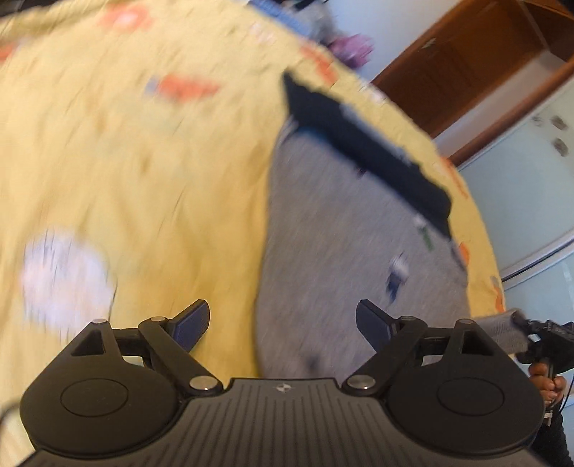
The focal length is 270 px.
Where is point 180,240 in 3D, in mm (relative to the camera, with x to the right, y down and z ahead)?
(-68, 1, 170)

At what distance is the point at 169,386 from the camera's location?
0.181 feet

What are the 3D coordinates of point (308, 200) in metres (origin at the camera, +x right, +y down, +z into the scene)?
(0.024, -0.037, 0.258)

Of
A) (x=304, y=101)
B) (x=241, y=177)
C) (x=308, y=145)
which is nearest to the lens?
(x=241, y=177)

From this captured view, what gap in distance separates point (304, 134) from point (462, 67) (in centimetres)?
250.3

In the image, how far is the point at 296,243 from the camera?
0.735ft

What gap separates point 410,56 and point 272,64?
217.7 cm

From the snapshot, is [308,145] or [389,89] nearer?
[308,145]

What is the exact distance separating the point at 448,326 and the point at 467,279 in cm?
16.1

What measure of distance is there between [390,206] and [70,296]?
37.3cm

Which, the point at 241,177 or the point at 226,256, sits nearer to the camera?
the point at 226,256

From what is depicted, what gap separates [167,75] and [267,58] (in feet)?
0.668

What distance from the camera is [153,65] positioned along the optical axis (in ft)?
0.736

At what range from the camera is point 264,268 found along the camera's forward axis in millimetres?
197

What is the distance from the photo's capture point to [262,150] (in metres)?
0.256

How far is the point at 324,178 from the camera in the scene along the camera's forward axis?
28.9 cm

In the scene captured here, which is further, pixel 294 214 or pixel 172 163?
pixel 294 214

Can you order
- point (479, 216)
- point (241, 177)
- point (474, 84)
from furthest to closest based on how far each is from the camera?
point (474, 84)
point (479, 216)
point (241, 177)

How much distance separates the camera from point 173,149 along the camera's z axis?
0.644 ft

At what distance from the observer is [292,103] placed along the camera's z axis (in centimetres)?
32.9

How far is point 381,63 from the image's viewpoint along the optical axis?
186.9cm

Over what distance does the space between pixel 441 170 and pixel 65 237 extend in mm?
823

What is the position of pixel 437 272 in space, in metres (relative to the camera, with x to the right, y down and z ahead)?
(0.234, 0.050, 0.361)
